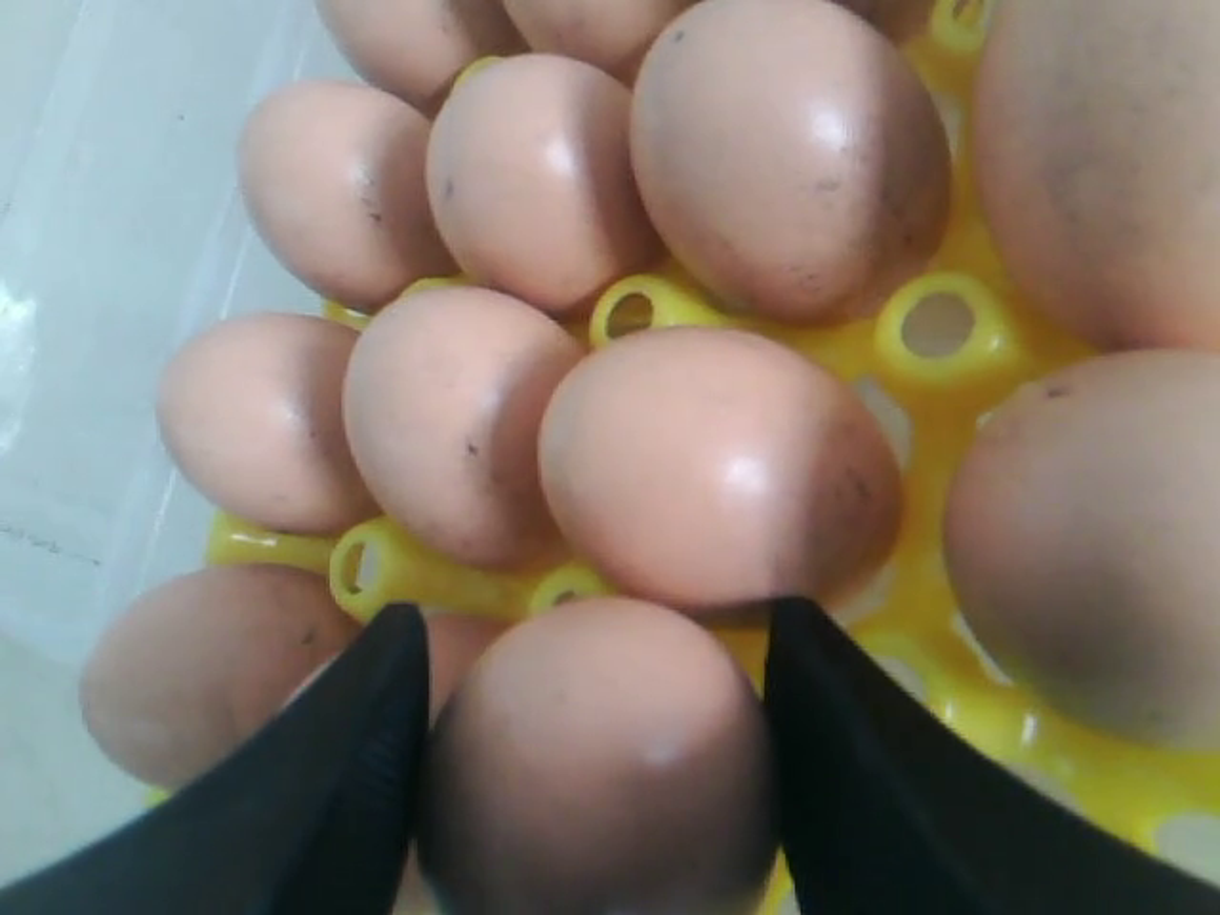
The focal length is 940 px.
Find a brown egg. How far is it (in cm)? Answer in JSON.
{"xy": [790, 143], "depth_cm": 12.0}
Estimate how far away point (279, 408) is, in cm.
17.4
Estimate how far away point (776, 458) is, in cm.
11.7
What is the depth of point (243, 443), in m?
0.175
